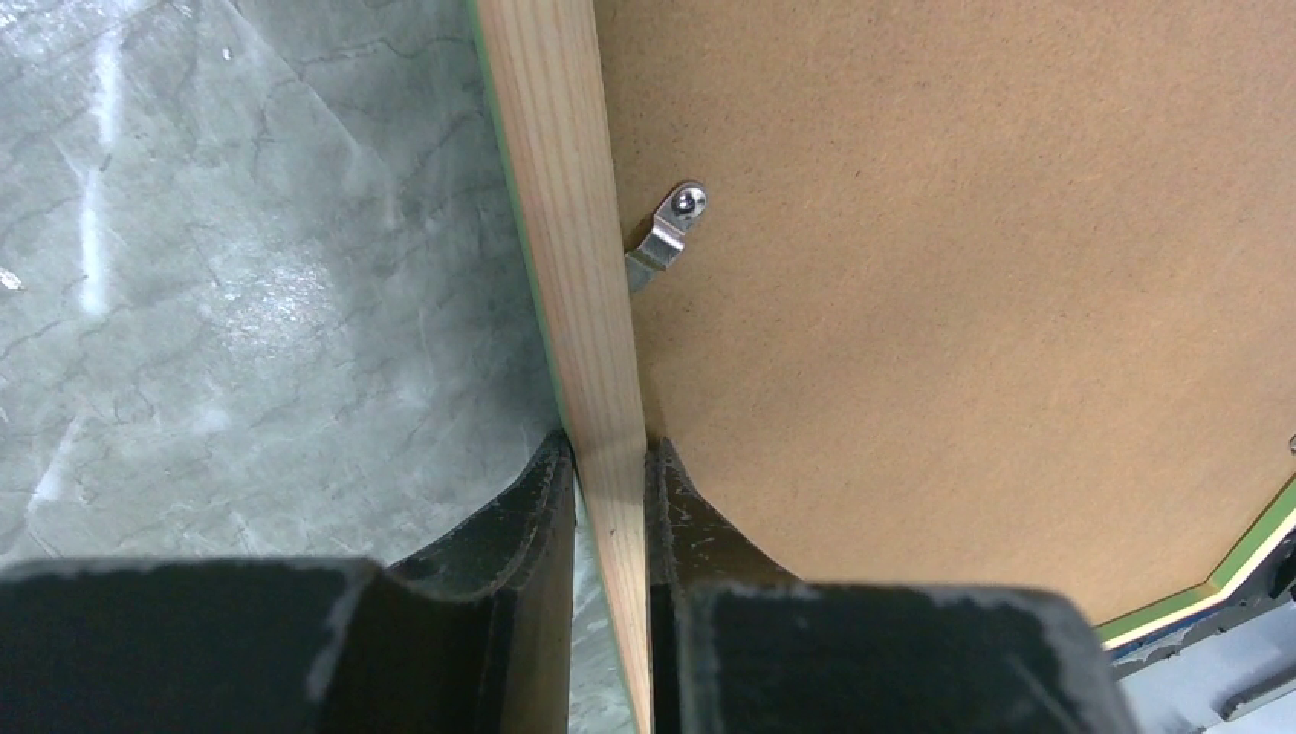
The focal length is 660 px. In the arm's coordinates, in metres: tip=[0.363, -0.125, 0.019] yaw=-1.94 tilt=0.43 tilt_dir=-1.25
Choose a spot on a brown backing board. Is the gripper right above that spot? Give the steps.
Brown backing board: at (965, 320)
Going straight down, the gripper lands at: (619, 448)
Offset right in the picture ~ 0.087 m
Offset up in the picture ~ 0.019 m
Picture right, in the arm's axes = (cos(yaw), sin(yaw)) = (cos(-1.94), sin(-1.94)) = (-0.361, -0.933)
Picture up, in the arm's axes = (-sin(yaw), cos(yaw)) = (0.933, -0.361)
Move = offset right * picture right + offset up * picture up = 0.087 * (-0.361, -0.933) + 0.019 * (0.933, -0.361) = (-0.014, -0.088) m
Target = tip + move = (0.363, -0.125) + (-0.014, -0.088) = (0.349, -0.213) m
Length of the move = sqrt((-0.014)**2 + (-0.088)**2) = 0.089 m
Lined up (within 0.02 m)? 0.089 >= 0.02, so no
